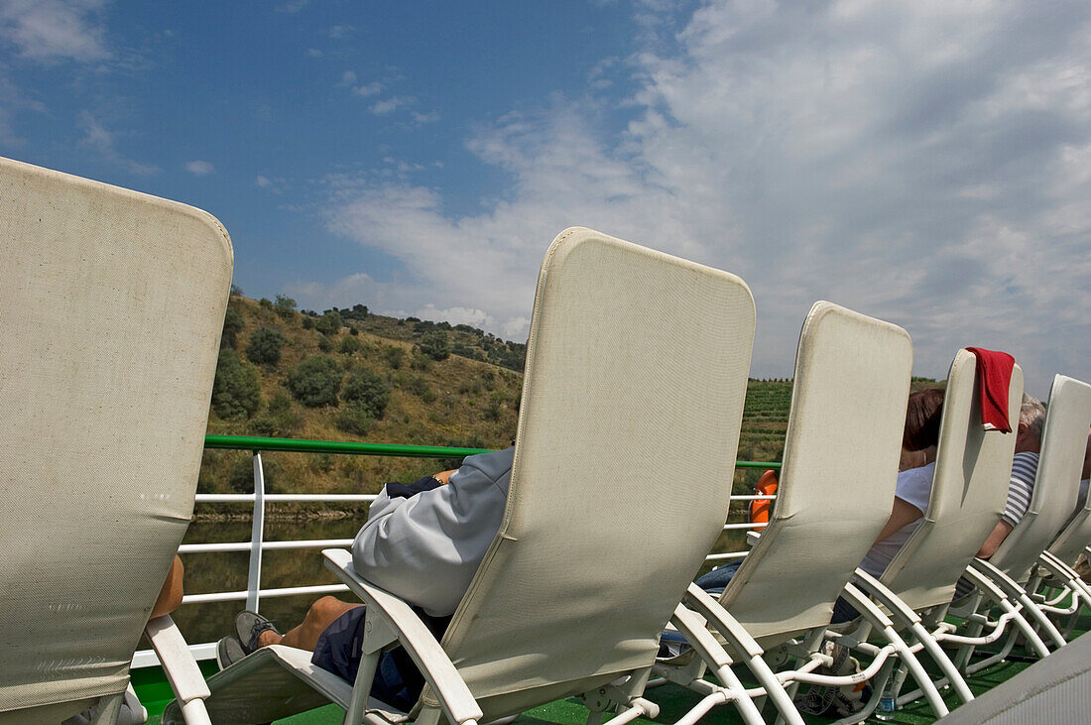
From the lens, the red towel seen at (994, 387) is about 150.5 in away.
